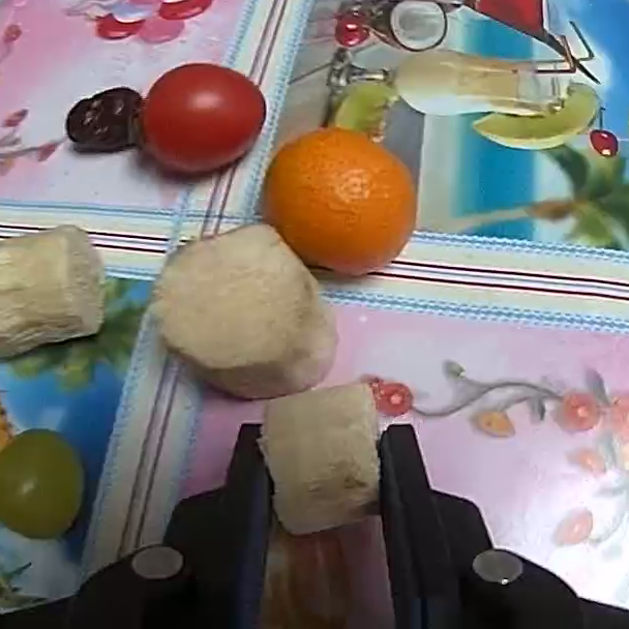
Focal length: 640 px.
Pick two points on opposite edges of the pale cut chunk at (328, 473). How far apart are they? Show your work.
True span ~ 2.6 cm
Edge pixels: (311, 389), (340, 527)
Span in pixels = sqrt((340 - 311)**2 + (527 - 389)**2) = 141 px
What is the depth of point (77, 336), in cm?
16.1
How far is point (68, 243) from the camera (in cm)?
14.7
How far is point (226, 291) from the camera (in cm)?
12.8
